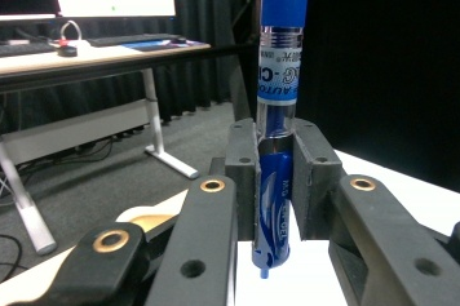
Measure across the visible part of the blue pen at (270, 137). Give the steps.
Physical size ≈ 1.0 cm
Edges: (257, 137), (292, 139)
Size in pixels = √((292 − 257)² + (139 − 137)²) = 35 px
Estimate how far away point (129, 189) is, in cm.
154.1
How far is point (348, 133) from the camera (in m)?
1.084
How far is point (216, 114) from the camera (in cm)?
255.5
